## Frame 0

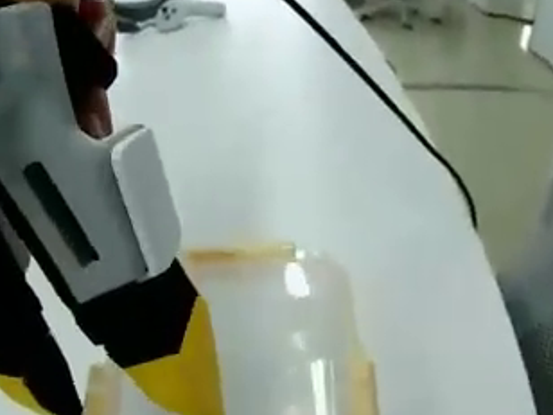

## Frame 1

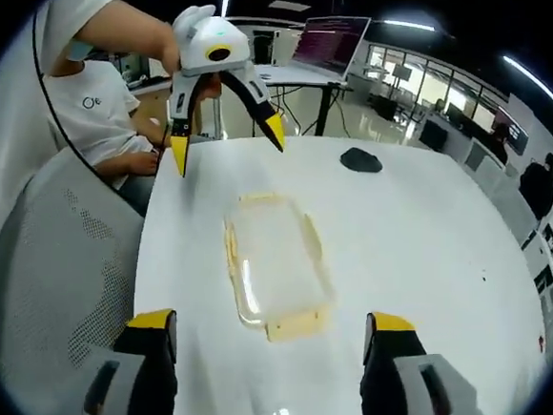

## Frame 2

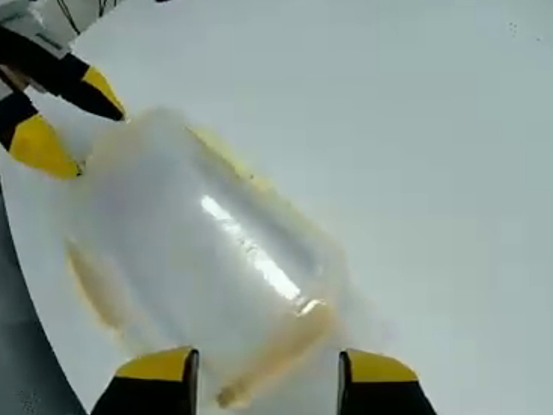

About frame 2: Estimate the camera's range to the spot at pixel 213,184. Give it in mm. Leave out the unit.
249
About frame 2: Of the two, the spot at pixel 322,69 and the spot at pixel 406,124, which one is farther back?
spot at pixel 322,69
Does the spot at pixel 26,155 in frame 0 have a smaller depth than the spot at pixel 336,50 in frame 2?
yes
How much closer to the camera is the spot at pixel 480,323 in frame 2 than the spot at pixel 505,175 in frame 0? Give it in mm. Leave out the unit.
1295
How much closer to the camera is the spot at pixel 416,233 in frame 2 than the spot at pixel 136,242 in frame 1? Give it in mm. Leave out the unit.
36
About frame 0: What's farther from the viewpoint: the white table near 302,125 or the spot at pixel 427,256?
white table near 302,125
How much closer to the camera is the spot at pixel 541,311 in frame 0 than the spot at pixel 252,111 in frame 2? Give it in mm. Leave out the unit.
75
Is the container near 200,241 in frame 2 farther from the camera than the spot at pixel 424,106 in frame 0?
no
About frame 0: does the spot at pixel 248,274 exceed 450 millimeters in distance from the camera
no
